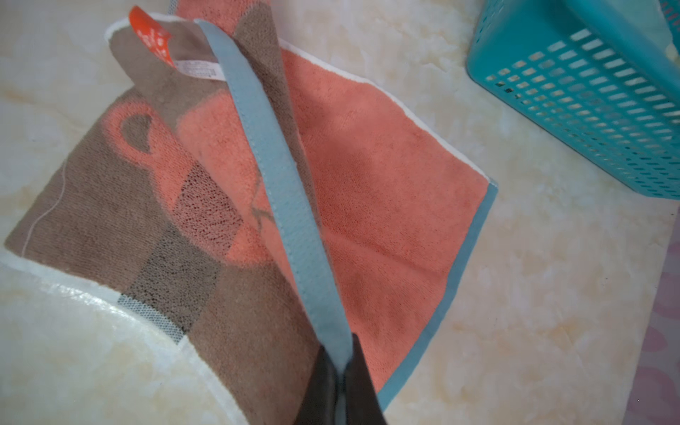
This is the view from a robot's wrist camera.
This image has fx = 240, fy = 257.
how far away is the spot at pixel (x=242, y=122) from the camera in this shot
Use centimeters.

9.3 cm.

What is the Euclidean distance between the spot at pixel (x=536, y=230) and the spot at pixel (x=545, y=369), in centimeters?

13.2 cm.

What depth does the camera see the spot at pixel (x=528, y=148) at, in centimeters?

24.4 cm.

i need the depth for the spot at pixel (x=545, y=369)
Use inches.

9.4 in.

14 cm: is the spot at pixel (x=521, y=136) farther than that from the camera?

Yep.

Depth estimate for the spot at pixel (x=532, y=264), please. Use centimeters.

24.0 cm.

